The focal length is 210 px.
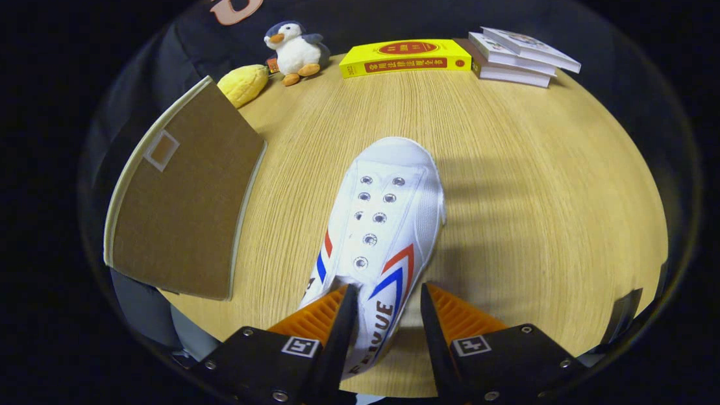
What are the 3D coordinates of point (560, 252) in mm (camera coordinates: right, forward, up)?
(182, 125, -55)

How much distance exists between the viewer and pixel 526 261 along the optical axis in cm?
13.6

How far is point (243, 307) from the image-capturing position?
0.192 metres

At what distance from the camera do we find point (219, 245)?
19.9cm

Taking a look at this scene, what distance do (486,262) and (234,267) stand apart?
27.0 centimetres

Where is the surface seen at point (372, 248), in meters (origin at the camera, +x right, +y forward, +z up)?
(0.008, 0.136, -0.035)

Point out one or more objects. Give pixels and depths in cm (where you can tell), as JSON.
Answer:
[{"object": "white canvas shoe", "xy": [387, 220], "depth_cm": 14.1}, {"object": "yellow plush toy", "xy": [244, 84], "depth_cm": 40.2}, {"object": "penguin toy", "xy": [296, 51]}, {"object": "box", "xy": [186, 198]}, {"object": "yellow book", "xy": [406, 58], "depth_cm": 30.1}]

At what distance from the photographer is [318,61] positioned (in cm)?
39.7

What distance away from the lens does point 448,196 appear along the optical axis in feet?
0.613

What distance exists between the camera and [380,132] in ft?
0.827

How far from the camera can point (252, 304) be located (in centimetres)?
19.0

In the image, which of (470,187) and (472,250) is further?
(470,187)

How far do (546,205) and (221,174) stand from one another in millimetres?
352

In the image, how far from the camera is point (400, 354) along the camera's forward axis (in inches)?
5.05

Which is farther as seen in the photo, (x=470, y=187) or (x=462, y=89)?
(x=462, y=89)

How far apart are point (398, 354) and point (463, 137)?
0.262m

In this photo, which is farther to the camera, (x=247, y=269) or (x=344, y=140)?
(x=344, y=140)

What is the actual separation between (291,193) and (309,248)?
0.270 ft
